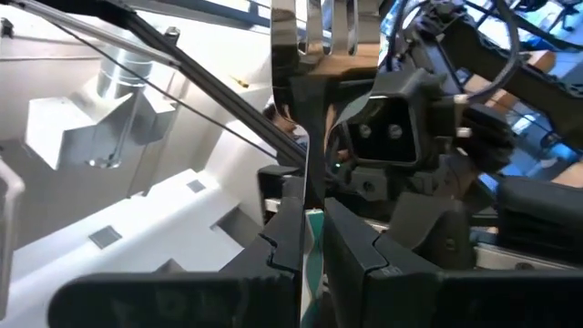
Say the depth of the tines at <321, 22>. (in millimeters)
87 millimeters
camera to the surface at <315, 303> distance pls
(in millimeters)
94 millimeters
Is it the surface at <292, 149> or the surface at <383, 145> that's farther from the camera?
the surface at <292, 149>
What is the depth value of the surface at <506, 295> in millimeters?
35 millimeters
